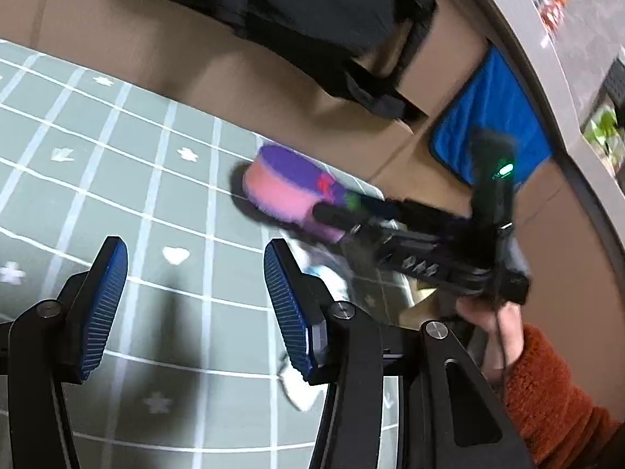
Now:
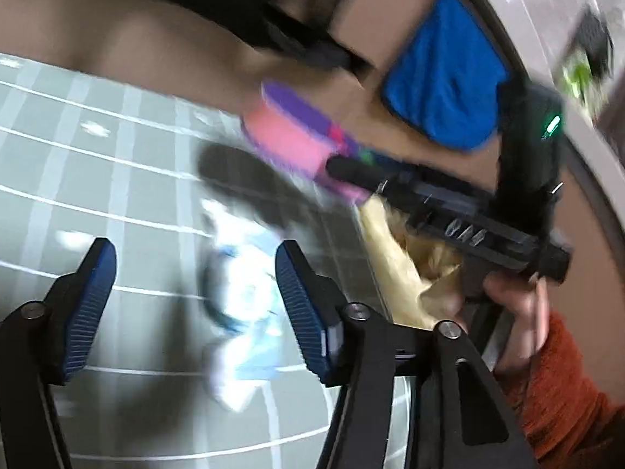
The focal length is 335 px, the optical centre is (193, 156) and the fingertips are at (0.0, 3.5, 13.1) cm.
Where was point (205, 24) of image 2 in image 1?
[291, 70]
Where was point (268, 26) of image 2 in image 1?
[347, 78]
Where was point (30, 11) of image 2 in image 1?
[130, 35]
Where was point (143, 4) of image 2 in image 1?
[240, 45]
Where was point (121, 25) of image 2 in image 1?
[215, 61]
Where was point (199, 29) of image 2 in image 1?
[285, 74]
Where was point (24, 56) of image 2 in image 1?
[113, 75]
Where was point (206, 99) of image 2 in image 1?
[278, 136]
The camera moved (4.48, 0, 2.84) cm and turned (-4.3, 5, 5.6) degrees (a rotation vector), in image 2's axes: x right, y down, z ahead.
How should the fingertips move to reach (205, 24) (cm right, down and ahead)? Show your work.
Same point in image 1: (291, 70)
Lens distortion: too large to triangulate
Estimated depth ≈ 27.8 cm
Right of the camera ≈ 1.0 cm
Down from the camera ≈ -11.6 cm
Offset = (right, down, depth) - fingertips = (1.0, -11.6, 27.8) - (0.0, 3.5, 13.1) = (1.0, -15.1, 14.7) cm
Between the fingers? no
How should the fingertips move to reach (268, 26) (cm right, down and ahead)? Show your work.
Same point in image 1: (347, 78)
Lens distortion: too large to triangulate
Estimated depth ≈ 25.0 cm
Right of the camera ≈ 6.0 cm
Down from the camera ≈ -10.4 cm
Offset = (right, down, depth) - fingertips = (6.0, -10.4, 25.0) - (0.0, 3.5, 13.1) = (6.0, -13.9, 11.9) cm
Between the fingers? no
